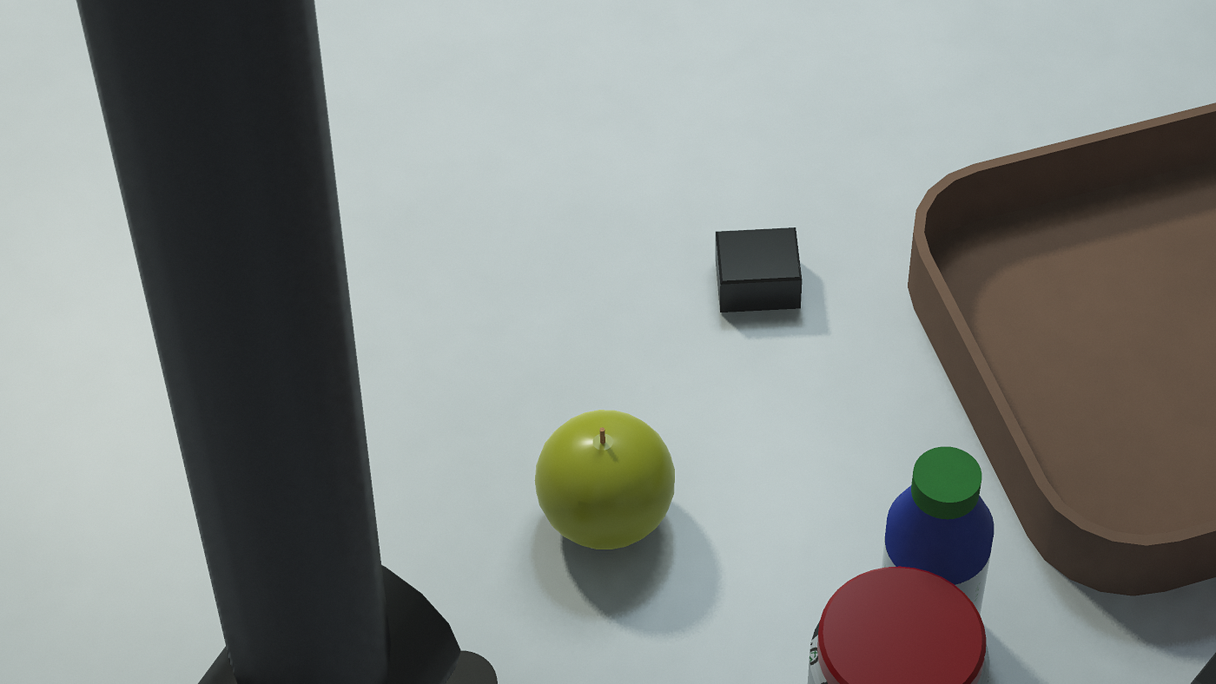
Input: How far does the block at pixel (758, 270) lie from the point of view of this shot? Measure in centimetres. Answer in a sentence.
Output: The camera is 125 cm from the block at pixel (758, 270).
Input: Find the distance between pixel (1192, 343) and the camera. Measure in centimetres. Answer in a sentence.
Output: The depth is 124 cm.
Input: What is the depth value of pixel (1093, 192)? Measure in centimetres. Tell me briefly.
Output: Around 130 cm.
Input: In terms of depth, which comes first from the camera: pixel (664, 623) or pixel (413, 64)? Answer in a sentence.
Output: The nearer one is pixel (664, 623).
